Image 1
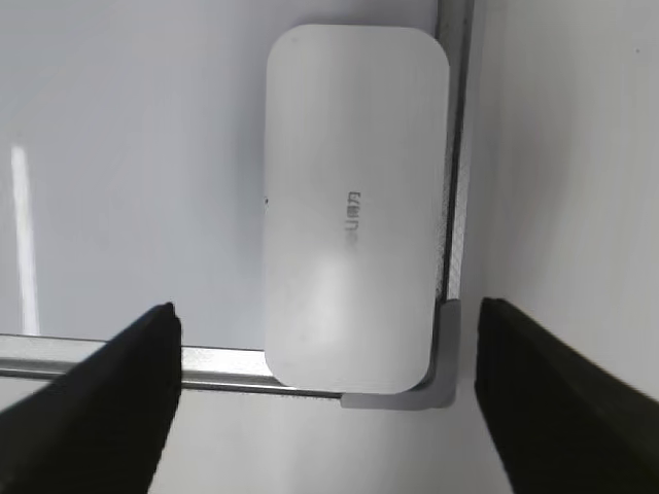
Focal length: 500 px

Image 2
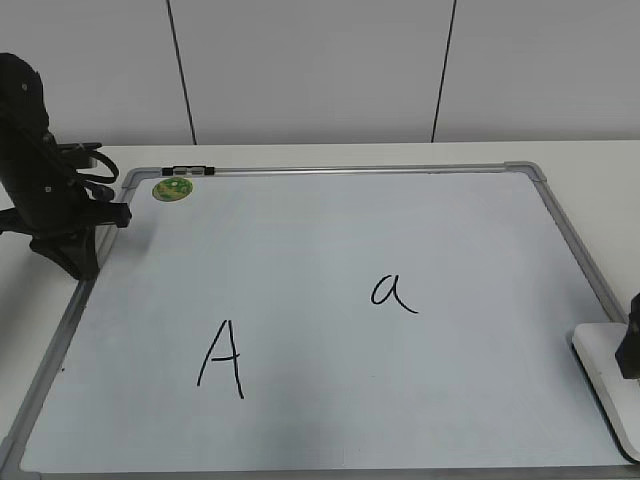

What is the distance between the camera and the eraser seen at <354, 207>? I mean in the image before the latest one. around 178 mm
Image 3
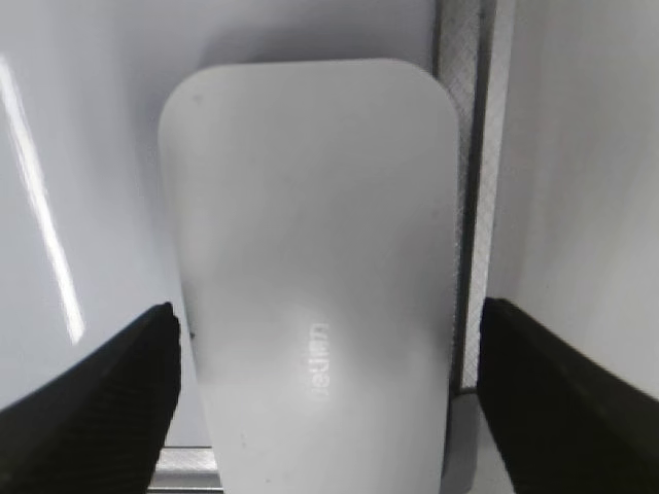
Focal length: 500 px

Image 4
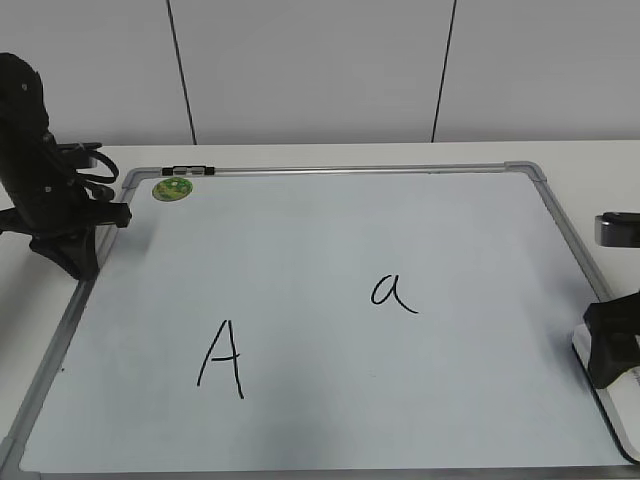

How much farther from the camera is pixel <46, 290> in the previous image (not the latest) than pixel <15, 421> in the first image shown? 83 mm
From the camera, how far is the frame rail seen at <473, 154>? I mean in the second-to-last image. around 131 mm
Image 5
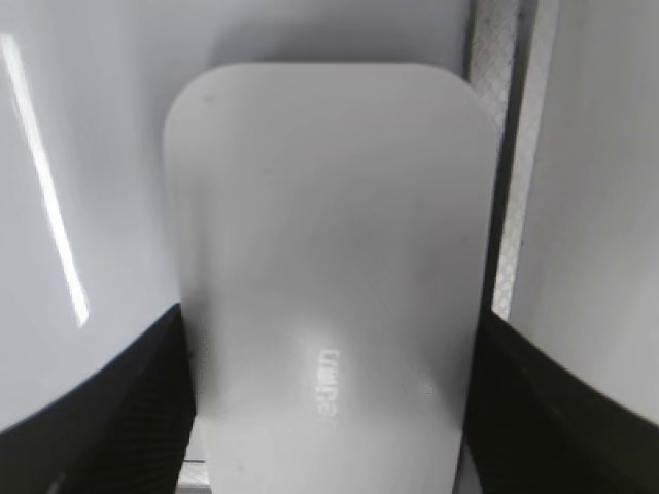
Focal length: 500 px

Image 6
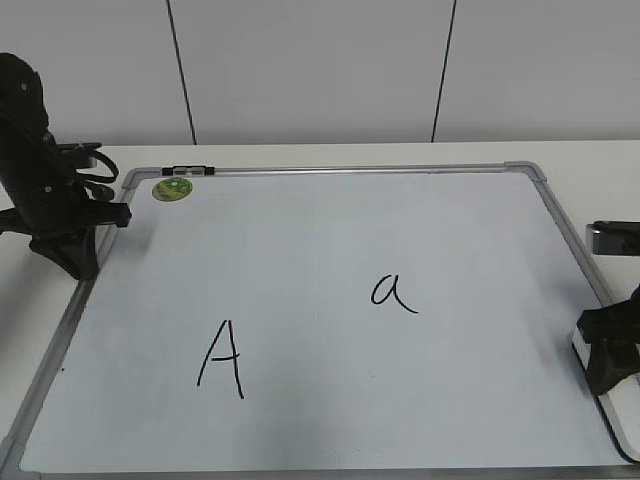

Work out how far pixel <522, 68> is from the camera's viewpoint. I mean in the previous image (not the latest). around 110 mm
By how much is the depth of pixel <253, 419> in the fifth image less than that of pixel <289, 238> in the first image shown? 66 mm
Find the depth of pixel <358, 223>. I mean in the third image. around 112 mm
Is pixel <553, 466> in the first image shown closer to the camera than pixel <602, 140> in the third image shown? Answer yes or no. yes
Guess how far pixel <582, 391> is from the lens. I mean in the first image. around 80 mm
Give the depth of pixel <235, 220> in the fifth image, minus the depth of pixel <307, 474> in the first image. -138 mm
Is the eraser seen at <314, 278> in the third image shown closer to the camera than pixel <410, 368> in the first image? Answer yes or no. yes
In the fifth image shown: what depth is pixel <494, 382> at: around 93 mm
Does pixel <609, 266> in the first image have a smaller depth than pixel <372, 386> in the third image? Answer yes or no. no
